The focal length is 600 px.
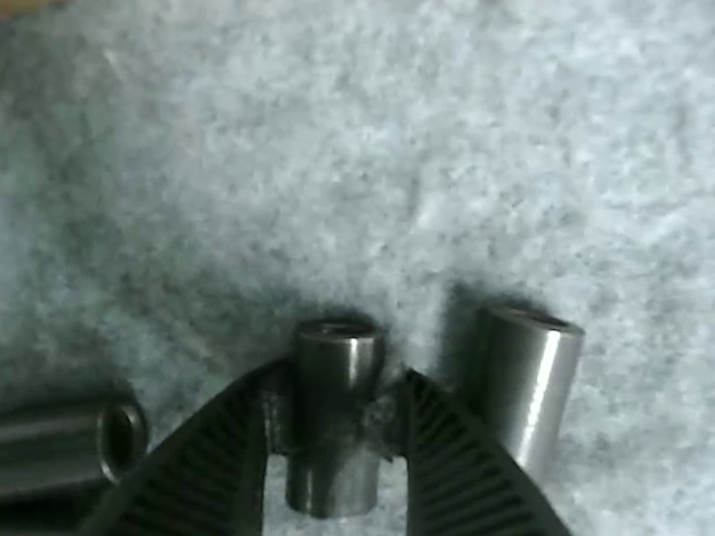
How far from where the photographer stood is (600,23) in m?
0.103

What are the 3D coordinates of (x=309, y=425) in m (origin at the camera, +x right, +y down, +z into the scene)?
(-0.008, 0.027, 0.104)

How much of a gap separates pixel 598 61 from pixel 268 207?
2.53 inches

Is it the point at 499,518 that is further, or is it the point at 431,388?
the point at 431,388

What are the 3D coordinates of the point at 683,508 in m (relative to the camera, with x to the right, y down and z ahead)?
(0.063, 0.046, 0.115)

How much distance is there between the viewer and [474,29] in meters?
0.105

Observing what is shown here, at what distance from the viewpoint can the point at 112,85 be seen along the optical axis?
4.35 inches

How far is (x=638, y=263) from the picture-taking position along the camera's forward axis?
10.9 cm

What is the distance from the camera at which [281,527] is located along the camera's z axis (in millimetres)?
122

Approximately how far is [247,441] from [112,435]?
0.032 metres

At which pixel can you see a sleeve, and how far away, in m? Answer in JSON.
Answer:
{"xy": [333, 430], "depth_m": 0.103}

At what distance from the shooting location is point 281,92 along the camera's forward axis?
4.27 inches

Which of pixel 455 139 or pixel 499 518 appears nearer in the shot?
pixel 499 518

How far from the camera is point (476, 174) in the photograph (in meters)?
0.108

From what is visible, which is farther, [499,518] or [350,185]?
[350,185]

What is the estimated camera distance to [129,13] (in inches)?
4.26

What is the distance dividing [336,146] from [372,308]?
31mm

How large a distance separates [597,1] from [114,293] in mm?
103
